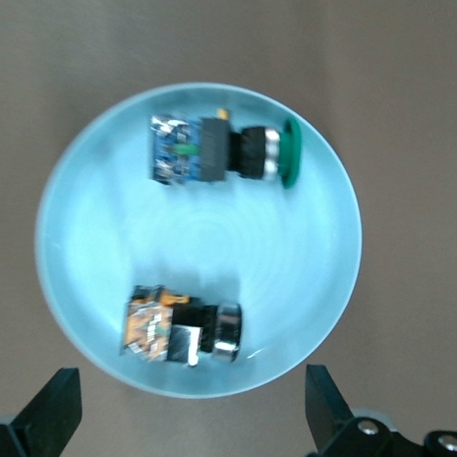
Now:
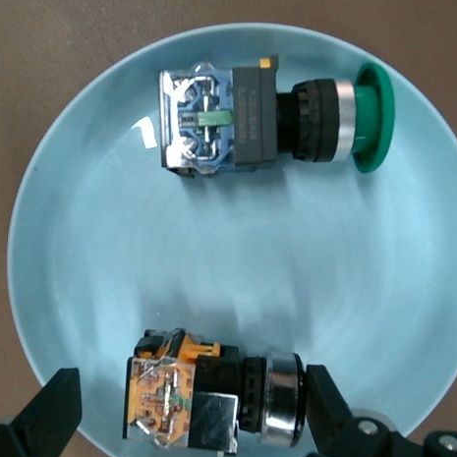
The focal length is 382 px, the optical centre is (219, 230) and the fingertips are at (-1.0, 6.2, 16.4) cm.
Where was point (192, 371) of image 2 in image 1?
[170, 312]
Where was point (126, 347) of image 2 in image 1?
[123, 296]
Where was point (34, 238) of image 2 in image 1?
[56, 219]
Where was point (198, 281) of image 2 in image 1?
[171, 253]
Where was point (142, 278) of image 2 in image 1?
[132, 249]
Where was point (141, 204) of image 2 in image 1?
[132, 199]
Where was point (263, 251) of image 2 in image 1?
[217, 235]
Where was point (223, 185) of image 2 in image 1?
[190, 189]
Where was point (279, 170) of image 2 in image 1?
[229, 182]
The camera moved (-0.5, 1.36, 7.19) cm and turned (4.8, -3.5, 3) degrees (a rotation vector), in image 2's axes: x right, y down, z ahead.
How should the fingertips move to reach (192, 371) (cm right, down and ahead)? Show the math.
Same point in image 1: (170, 312)
Lens distortion: small
Corrected for the turn = (170, 312) rotated by (-4.8, 3.5, -3) degrees = (198, 347)
Disparity in y = 347 − 371 = -24 px
Pixels from centre = 347 − 230 = 117 px
Depth = (focal length × move down − pixels from centre × move ahead) ÷ disparity = (382 × 1.36 − 117 × 7.19) ÷ (-24) = (519.52 − 841.23) ÷ (-24) = -321.71 ÷ (-24) = 13.4 cm
Right of the camera = (x − centre x) × depth ÷ focal length = (192 − 219) × 13.4 ÷ 382 = -0.9 cm
Down from the camera = (y − centre y) × depth ÷ focal length = (371 − 230) × 13.4 ÷ 382 = 4.9 cm
Offset = (right, down, depth) − fingertips = (-0.9, 4.9, 13.4) − (-1.0, 6.2, 16.4) = (0.1, -1.3, -3.0) cm
Between the fingers? maybe
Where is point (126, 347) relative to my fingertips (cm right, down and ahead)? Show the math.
Same point in image 1: (123, 296)
Lens distortion: small, but the parallax is too slight for a reliable depth
Estimated depth ≈ 16.5 cm
Right of the camera = (x − centre x) × depth ÷ focal length = (126 − 219) × 16.5 ÷ 382 = -4.0 cm
Down from the camera = (y − centre y) × depth ÷ focal length = (347 − 230) × 16.5 ÷ 382 = 5.1 cm
Offset = (right, down, depth) − fingertips = (-4.0, 5.1, 16.5) − (-1.0, 6.2, 16.4) = (-3.0, -1.1, 0.1) cm
Between the fingers? maybe
